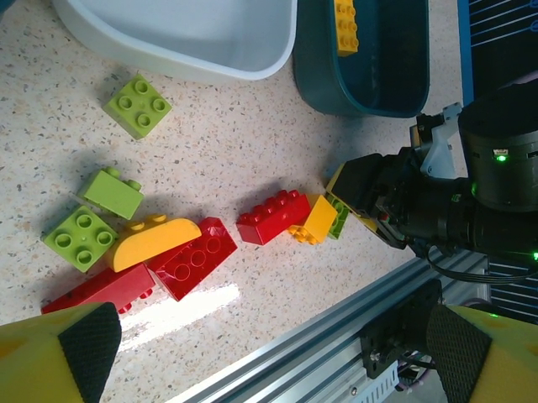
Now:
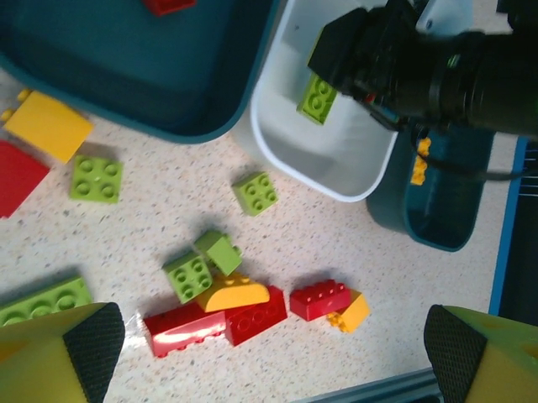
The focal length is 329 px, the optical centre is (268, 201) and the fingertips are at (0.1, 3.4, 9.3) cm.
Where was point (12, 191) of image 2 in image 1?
out of view
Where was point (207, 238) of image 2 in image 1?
[90, 183]
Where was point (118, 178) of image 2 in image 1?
out of view
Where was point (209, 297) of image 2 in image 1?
[114, 253]
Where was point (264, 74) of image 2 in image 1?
out of view
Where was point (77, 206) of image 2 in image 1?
out of view
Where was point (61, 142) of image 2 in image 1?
out of view
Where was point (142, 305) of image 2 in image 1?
[32, 291]
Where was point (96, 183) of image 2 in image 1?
out of view
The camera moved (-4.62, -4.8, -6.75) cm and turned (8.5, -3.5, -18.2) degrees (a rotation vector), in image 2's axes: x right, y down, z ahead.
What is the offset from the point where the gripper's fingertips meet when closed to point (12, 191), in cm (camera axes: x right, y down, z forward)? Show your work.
In image 1: out of view, so can't triangulate
Depth ≈ 20.5 cm
Right of the camera ≈ -16.3 cm
Down from the camera ≈ -0.6 cm
From the fingertips = (right, down, depth) - fingertips = (-16.3, -0.6, 20.5) - (0.1, 3.4, 9.3) = (-16.4, -4.0, 11.2) cm
Between the fingers? no
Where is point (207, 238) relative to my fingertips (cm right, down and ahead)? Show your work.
In image 1: (90, 183)
Lens distortion: small
With the camera's turn undone = (90, 183) rotated by (-8.5, 3.5, 18.2) degrees = (123, 181)
Parallax in x = 123 - 207 = -84 px
Pixels from centre = 123 - 268 = -145 px
Depth = (focal length * move right - pixels from centre * move ahead) / parallax = (329 * (-4.62) - (-145) * (-6.75)) / (-84) = (-1519.98 - 978.75) / (-84) = -2498.73 / (-84) = 29.7 cm
Right of the camera = (x - centre x) * depth / focal length = (207 - 268) * 29.7 / 329 = -5.5 cm
Down from the camera = (y - centre y) * depth / focal length = (238 - 201) * 29.7 / 329 = 3.3 cm
From the fingertips = (right, down, depth) - fingertips = (-5.5, 3.3, 29.7) - (0.1, 3.4, 9.3) = (-5.6, -0.1, 20.4) cm
Between the fingers? no
